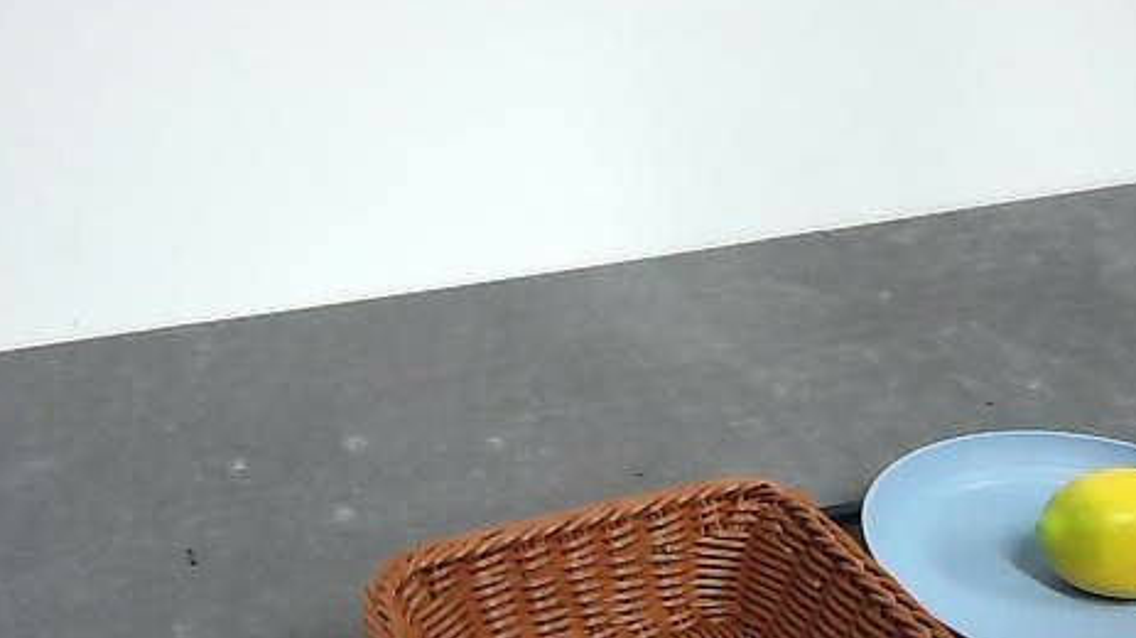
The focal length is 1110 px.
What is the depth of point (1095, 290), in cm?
80.3
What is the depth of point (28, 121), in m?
0.688
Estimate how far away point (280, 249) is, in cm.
78.0
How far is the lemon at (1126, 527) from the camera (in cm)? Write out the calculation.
Physical size ~ 5.7 cm
Edge pixels: (1126, 469), (1126, 599)
Size in the image = 599 - 469 = 130 px
Depth = focal length * physical size / size in the image = 1110 * 5.7 / 130 = 48.7 cm
